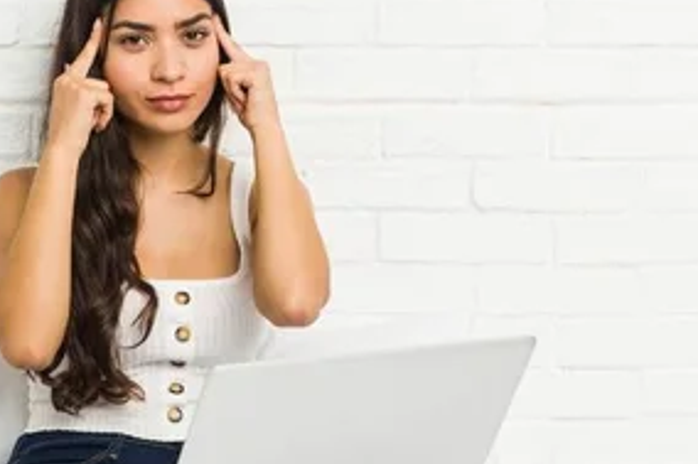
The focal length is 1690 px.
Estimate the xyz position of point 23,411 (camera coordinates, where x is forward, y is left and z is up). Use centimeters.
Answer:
(212, 41, -23)

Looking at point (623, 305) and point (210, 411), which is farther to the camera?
point (623, 305)

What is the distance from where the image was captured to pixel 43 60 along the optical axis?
2179 mm

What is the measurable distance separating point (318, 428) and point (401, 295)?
0.78m

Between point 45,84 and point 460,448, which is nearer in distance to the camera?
point 460,448

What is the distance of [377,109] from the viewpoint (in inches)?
87.8

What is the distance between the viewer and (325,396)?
147 cm

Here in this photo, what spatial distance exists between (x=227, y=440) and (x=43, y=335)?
0.52m

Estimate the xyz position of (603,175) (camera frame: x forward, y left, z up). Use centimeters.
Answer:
(227, -34, 8)

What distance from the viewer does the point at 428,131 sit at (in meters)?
2.24

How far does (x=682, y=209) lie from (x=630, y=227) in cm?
7

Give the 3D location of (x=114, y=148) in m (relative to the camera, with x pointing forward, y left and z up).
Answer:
(2.06, 0.29, 0.10)

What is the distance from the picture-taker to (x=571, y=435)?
2.31m

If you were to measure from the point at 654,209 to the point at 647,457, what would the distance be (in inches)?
13.4

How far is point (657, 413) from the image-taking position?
91.2 inches

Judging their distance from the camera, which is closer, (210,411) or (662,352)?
(210,411)

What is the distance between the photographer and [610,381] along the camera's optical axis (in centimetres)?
231

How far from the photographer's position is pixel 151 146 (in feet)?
6.94

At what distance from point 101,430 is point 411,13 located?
27.2 inches

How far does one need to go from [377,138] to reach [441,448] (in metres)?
0.70

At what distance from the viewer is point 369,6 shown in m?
2.22
